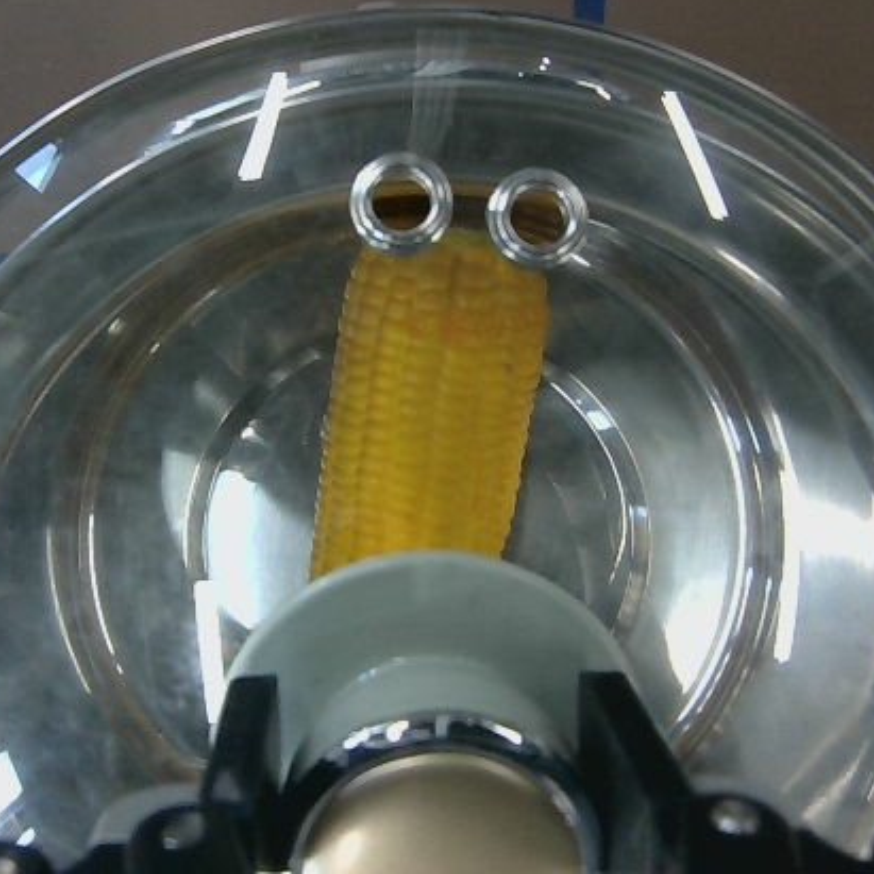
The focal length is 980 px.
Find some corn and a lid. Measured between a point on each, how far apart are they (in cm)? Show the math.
Corn: pixel (441, 326), depth ≈ 22.9 cm
Lid: pixel (47, 502), depth ≈ 22.8 cm
Gap across the image ≈ 10.0 cm
Depth gap = 22.9 - 22.8 = 0.1 cm
Distance = √(gap across the image² + depth gap²) = √(10.0² + 0.1²) = 10.0 cm
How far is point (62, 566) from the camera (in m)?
0.244
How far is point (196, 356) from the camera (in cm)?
24.6
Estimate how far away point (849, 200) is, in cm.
18.6
